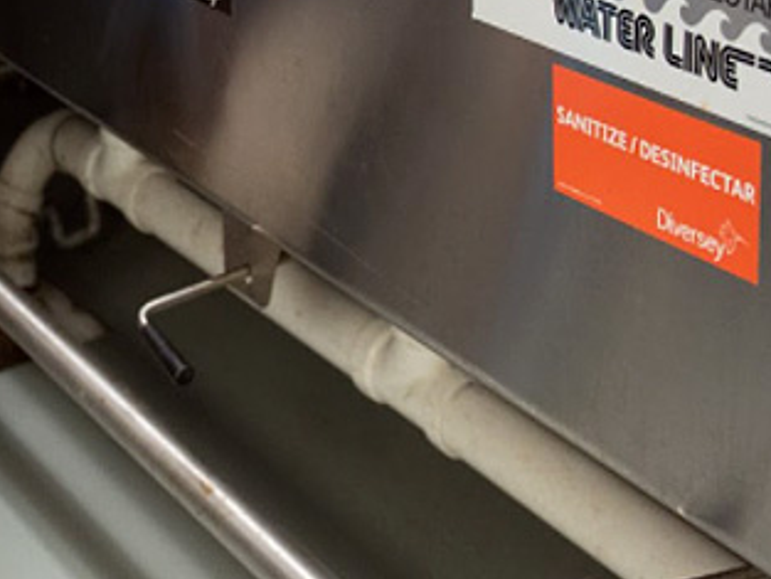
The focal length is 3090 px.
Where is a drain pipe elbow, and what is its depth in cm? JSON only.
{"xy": [25, 193], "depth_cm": 335.0}
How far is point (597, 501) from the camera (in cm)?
260.9
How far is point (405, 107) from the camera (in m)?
2.527
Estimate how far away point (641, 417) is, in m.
2.379
